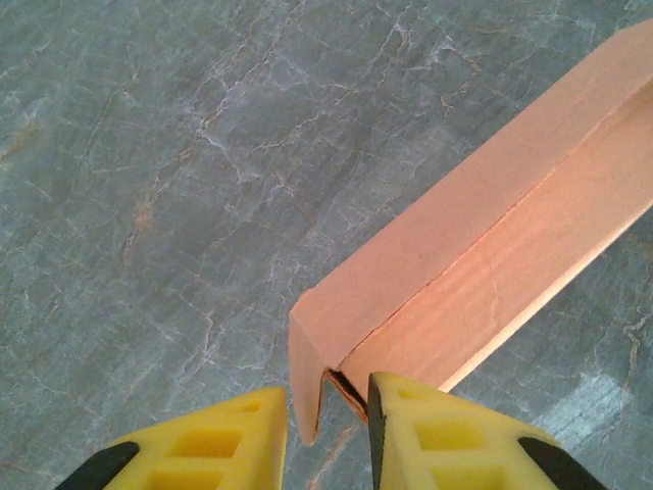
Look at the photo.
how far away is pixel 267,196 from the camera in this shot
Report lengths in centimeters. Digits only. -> 23.6
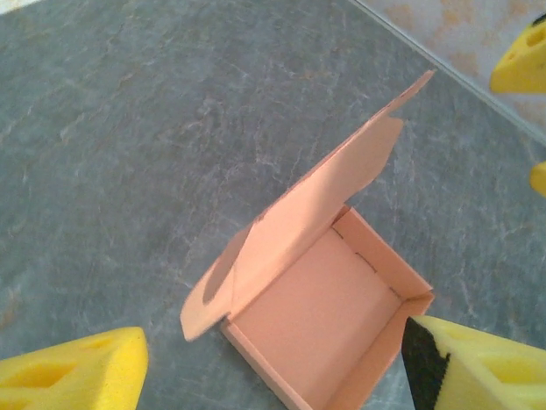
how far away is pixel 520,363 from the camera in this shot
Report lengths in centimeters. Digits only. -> 6.7
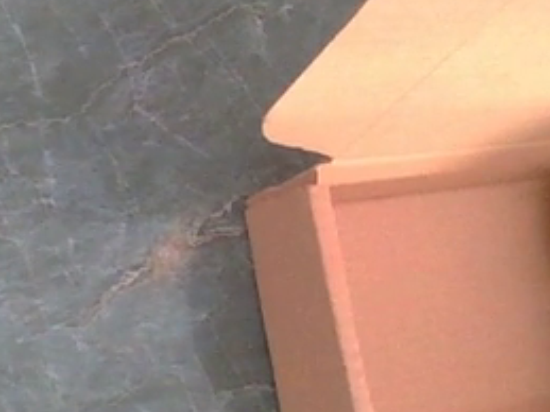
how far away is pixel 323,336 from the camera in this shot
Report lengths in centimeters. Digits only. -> 22.8
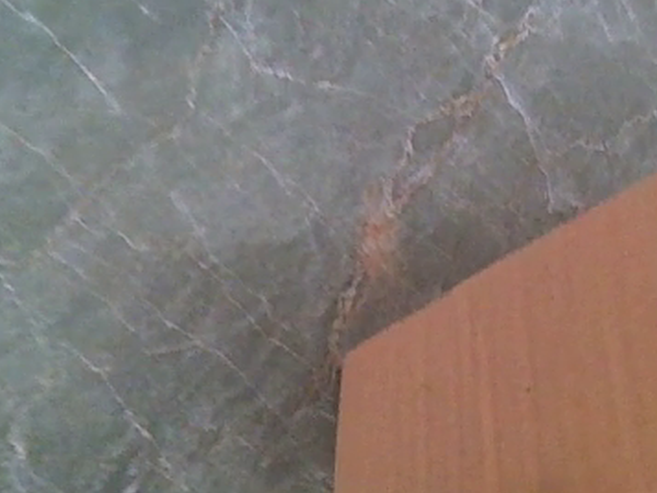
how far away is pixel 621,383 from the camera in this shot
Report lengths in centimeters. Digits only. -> 8.5
